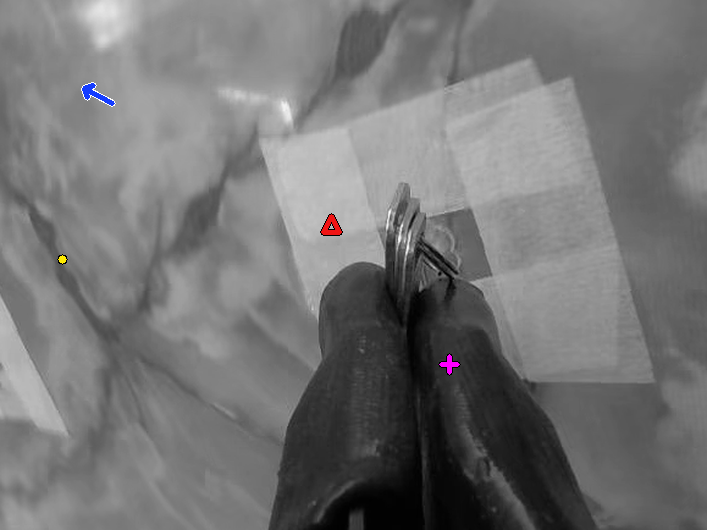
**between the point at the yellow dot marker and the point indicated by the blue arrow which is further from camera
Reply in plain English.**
The point at the yellow dot marker is the more distant one.

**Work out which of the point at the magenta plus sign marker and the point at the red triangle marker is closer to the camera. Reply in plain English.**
the point at the magenta plus sign marker

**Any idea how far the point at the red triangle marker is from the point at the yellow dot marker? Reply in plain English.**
Looks like 15 cm.

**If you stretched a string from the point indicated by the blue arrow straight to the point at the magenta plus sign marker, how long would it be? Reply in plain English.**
They're about 20 cm apart.

